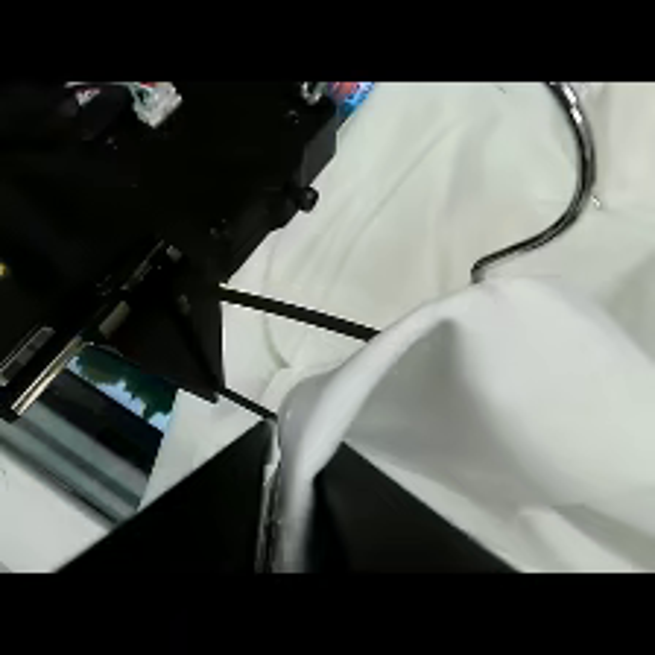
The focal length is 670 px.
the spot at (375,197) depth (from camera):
43.3 cm.
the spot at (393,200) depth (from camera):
43.1 cm.
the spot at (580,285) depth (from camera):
40.4 cm.
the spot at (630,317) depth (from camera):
39.7 cm.
